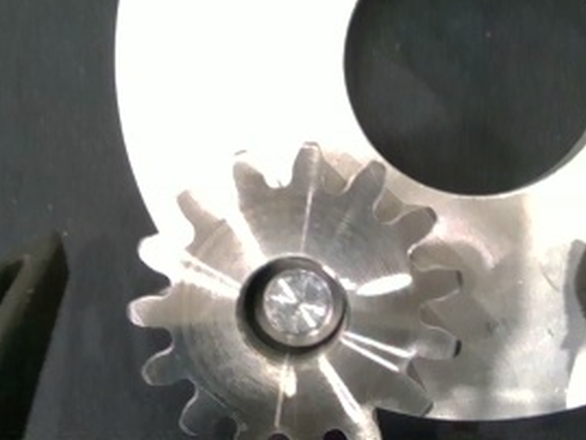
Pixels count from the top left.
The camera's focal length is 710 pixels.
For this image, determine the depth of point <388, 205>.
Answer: 11 centimetres.
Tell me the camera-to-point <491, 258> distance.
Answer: 14 centimetres.
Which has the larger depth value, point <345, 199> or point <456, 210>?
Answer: Point <456, 210>.
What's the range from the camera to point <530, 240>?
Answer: 14 centimetres.
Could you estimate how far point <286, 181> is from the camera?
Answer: 11 centimetres.
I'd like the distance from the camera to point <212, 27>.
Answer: 14 centimetres.
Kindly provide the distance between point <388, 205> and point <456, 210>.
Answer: 4 centimetres.
